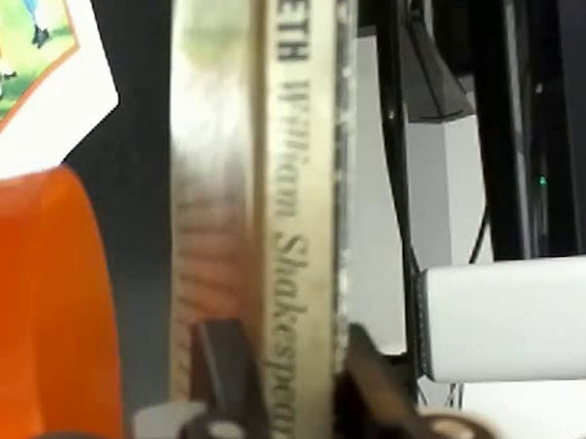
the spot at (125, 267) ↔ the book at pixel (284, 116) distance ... 328 mm
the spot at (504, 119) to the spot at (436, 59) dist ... 108 mm
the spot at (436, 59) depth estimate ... 1122 mm
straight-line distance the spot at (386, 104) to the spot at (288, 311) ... 916 mm
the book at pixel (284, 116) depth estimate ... 135 mm
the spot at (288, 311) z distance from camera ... 140 mm
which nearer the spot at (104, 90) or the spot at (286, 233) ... the spot at (286, 233)
